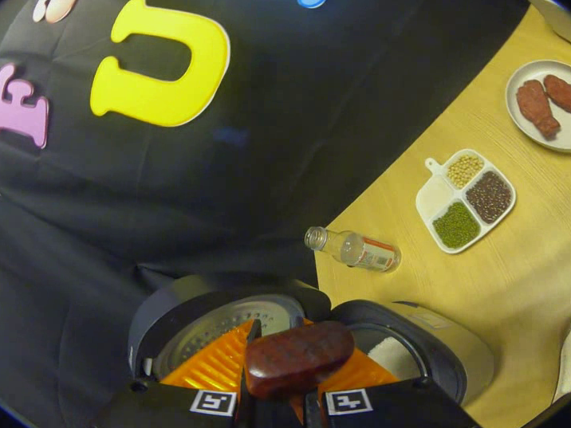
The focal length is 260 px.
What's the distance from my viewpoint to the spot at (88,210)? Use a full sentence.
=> Measured from the camera, the spot at (88,210) is 645 millimeters away.
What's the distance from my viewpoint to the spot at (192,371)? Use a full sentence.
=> Measured from the camera, the spot at (192,371) is 79 millimeters away.
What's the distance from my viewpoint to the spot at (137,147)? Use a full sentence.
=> Measured from the camera, the spot at (137,147) is 531 millimeters away.
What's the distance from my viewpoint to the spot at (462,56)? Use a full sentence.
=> Measured from the camera, the spot at (462,56) is 369 millimeters away.
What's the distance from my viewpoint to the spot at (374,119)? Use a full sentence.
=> Measured from the camera, the spot at (374,119) is 510 millimeters away.
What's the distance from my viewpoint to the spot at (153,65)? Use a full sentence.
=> Measured from the camera, the spot at (153,65) is 396 millimeters away.
